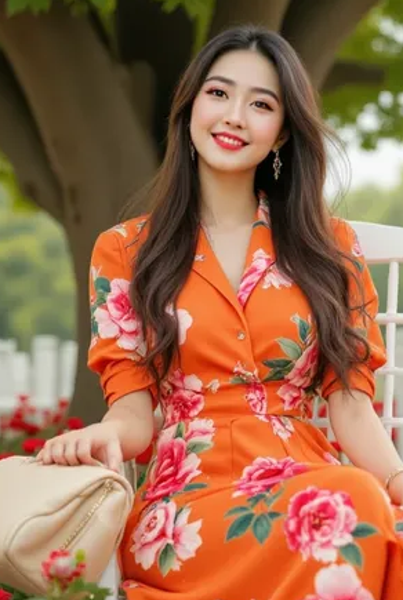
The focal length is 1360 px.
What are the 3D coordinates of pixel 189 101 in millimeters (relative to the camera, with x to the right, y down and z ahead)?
(-26, -432, 2950)

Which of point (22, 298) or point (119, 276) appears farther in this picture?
point (22, 298)

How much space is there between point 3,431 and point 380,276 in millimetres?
18043

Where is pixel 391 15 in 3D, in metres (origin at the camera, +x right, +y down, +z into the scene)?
(1.30, -1.94, 9.21)

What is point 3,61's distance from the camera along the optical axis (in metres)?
7.01

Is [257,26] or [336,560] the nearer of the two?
[336,560]

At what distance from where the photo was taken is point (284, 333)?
2.76m

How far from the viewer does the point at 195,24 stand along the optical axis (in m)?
7.02

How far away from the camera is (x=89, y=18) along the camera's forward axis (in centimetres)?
654

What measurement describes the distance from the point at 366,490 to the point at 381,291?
16.9 metres

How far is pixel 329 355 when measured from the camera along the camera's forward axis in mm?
2745

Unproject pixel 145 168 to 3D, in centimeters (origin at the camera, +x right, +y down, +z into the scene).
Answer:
(-27, -62, 645)

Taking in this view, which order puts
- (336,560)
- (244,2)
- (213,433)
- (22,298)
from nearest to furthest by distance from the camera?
1. (336,560)
2. (213,433)
3. (244,2)
4. (22,298)

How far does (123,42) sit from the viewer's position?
6987 millimetres

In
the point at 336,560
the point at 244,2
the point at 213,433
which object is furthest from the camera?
the point at 244,2

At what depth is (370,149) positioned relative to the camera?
923 cm

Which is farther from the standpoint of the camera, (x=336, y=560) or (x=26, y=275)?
(x=26, y=275)

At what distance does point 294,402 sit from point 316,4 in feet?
13.6

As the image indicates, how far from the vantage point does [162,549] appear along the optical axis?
244 centimetres

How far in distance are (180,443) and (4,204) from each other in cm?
3154

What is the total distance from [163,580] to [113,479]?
0.22 meters

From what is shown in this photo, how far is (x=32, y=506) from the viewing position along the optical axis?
225 centimetres

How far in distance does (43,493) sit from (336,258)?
0.92 m
